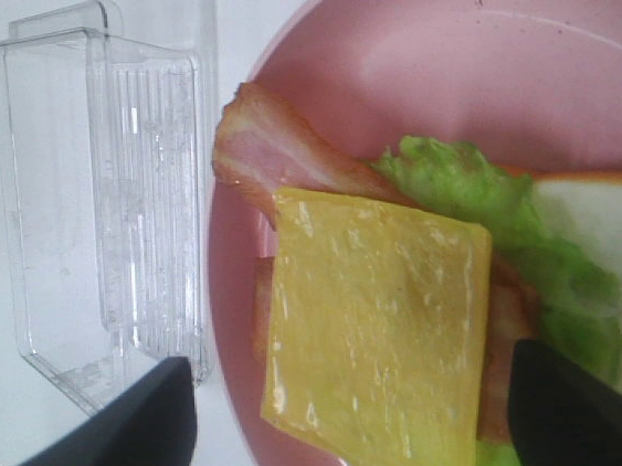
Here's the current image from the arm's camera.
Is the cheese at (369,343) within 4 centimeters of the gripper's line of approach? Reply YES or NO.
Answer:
YES
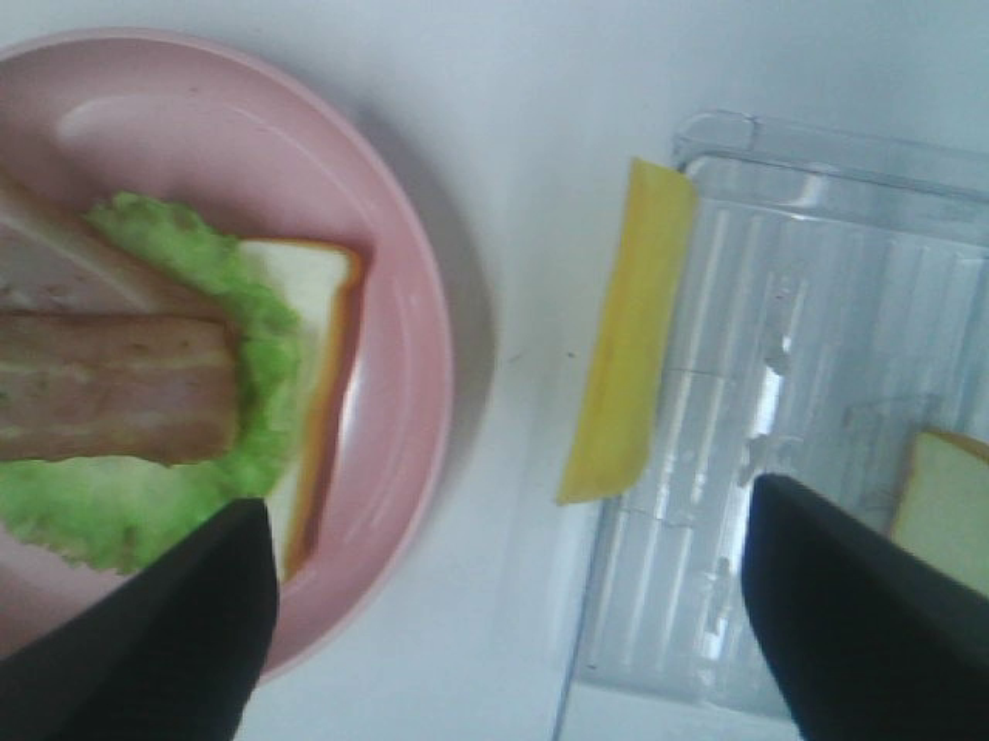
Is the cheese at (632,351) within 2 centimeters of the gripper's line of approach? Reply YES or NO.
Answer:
NO
